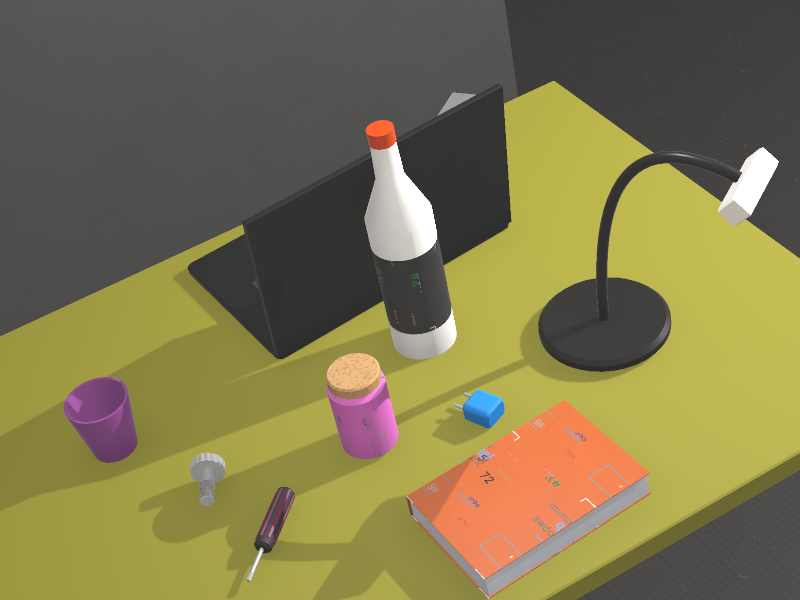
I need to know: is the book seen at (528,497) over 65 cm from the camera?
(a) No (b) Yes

(b) Yes

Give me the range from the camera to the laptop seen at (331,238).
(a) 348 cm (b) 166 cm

(b) 166 cm

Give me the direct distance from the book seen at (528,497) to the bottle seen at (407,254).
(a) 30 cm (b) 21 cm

(a) 30 cm

